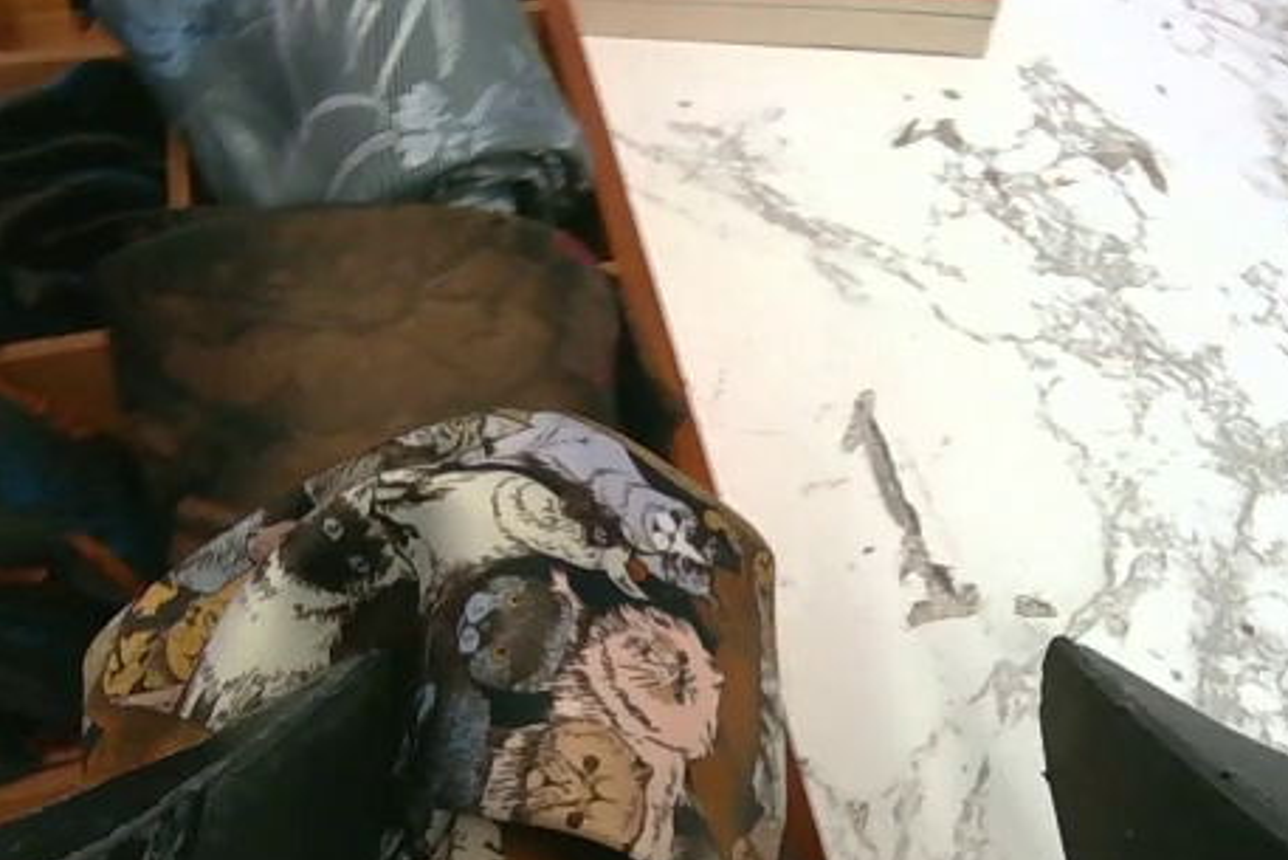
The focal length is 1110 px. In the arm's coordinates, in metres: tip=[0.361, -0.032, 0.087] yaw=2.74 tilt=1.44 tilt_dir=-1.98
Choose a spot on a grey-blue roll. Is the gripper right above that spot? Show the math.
Grey-blue roll: at (339, 29)
Where the gripper would land: (722, 677)
Offset right in the picture ~ -0.065 m
Offset up in the picture ~ 0.102 m
Picture right, in the arm's axes = (cos(yaw), sin(yaw)) = (cos(2.74), sin(2.74)) = (-0.920, 0.391)
Picture up, in the arm's axes = (-sin(yaw), cos(yaw)) = (-0.391, -0.920)
Move = offset right * picture right + offset up * picture up = -0.065 * (-0.920, 0.391) + 0.102 * (-0.391, -0.920) = (0.020, -0.119) m
Goal = tip + move = (0.361, -0.032) + (0.020, -0.119) = (0.381, -0.151) m
Length of the move = sqrt(0.020**2 + (-0.119)**2) = 0.121 m
Lined up (within 0.02 m)? 0.121 >= 0.02, so no
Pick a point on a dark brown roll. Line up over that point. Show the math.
Dark brown roll: at (353, 325)
Where the gripper would land: (722, 677)
Offset right in the picture ~ -0.053 m
Offset up in the picture ~ 0.042 m
Picture right, in the arm's axes = (cos(yaw), sin(yaw)) = (cos(2.74), sin(2.74)) = (-0.920, 0.391)
Picture up, in the arm's axes = (-sin(yaw), cos(yaw)) = (-0.391, -0.920)
Move = offset right * picture right + offset up * picture up = -0.053 * (-0.920, 0.391) + 0.042 * (-0.391, -0.920) = (0.032, -0.059) m
Goal = tip + move = (0.361, -0.032) + (0.032, -0.059) = (0.393, -0.091) m
Length of the move = sqrt(0.032**2 + (-0.059)**2) = 0.067 m
Lined up before the move (within 0.02 m)? 0.067 >= 0.02, so no
